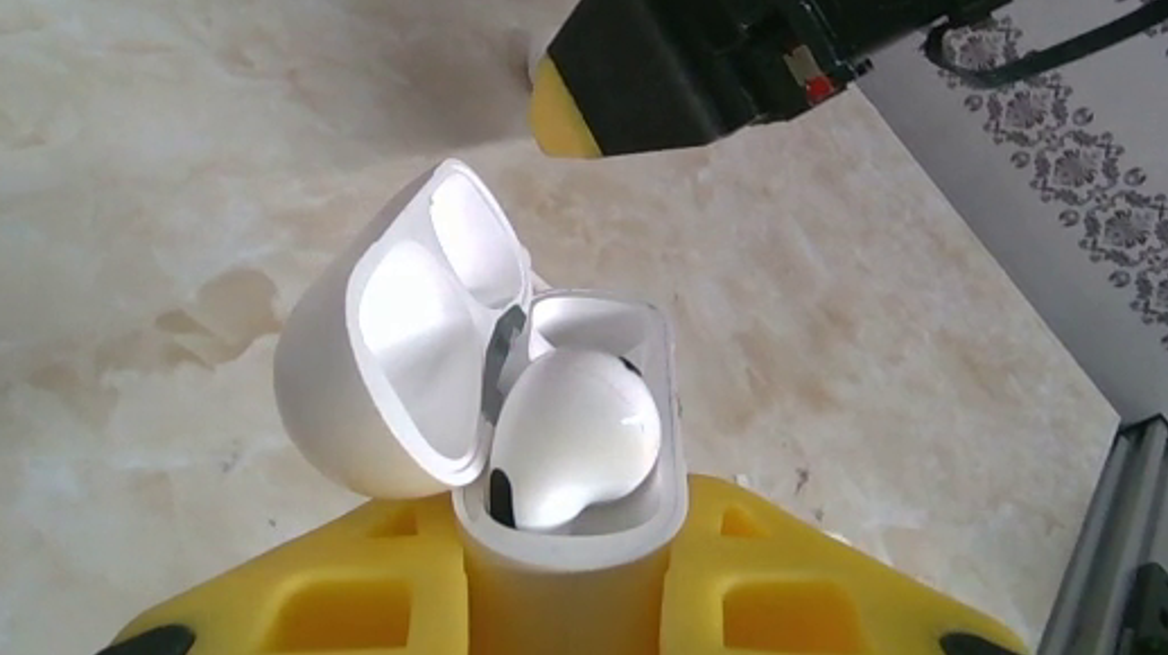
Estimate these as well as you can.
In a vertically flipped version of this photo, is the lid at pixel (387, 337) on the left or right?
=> left
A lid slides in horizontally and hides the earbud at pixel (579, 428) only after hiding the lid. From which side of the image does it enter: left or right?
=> left
